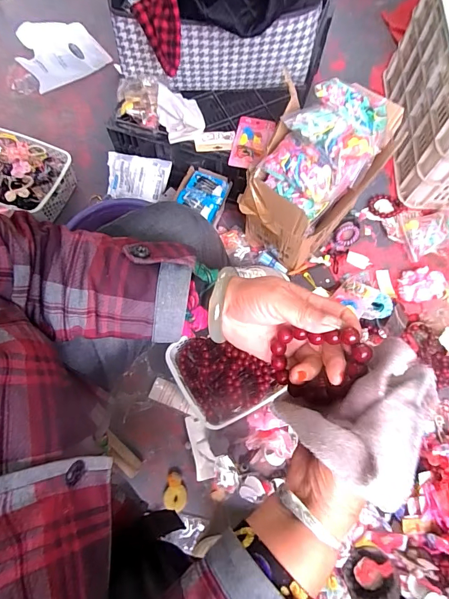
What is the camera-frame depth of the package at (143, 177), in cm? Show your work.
Edges: (108, 177), (169, 177)
Actual size across the line of sight ≈ 14.8 cm
Apparent size = 169 - 108 = 61 px
Focal length ≈ 370 px
Distance = focal length * actual size / apparent size = 370 * 14.8 / 61 = 89.8 cm
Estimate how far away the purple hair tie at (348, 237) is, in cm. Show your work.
Edges: (346, 222), (346, 249)
Actual size across the line of sight ≈ 6.6 cm
Apparent size = 249 - 222 = 27 px
Distance = focal length * actual size / apparent size = 370 * 6.6 / 27 = 90.4 cm
